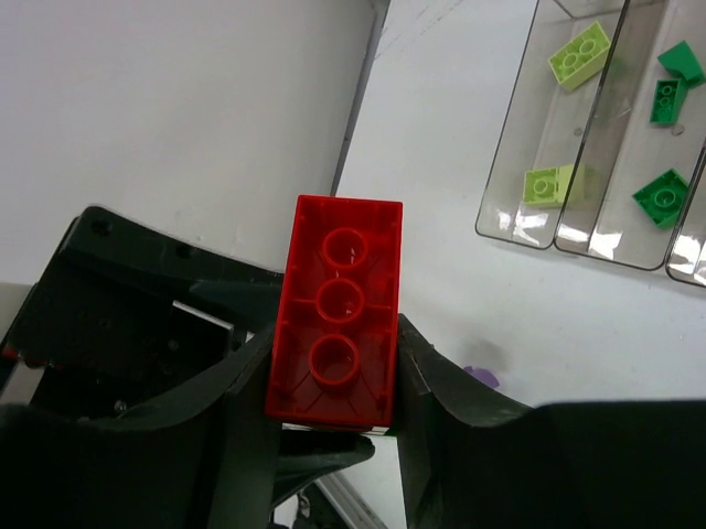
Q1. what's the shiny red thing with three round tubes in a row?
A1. it's a toy building brick seen from underneath.

Q2. In this picture, how far from the camera is pixel [183, 34]?
A2. 0.567 metres or so.

Q3. From where this photo was taken, how far away is pixel [564, 255]?
A3. Around 0.392 metres.

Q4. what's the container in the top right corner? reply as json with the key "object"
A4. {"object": "clear plastic tray with compartments"}

Q5. please estimate depth for the red brick at pixel [334, 297]
A5. The red brick at pixel [334, 297] sits about 0.121 metres away.

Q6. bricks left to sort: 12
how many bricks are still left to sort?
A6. there are 12 bricks left to sort.

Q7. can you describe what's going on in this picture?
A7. a black gripper is holding a toy brick with its hollow underside facing the camera, above a white surface. off to one side there's a clear plastic tray with compartments holding a few lime and darker green bricks. a small purple piece is lying on the surface too.

Q8. Straight-line distance, pixel [306, 463] to the red brick at pixel [334, 297]?
A8. I get 0.067 metres.

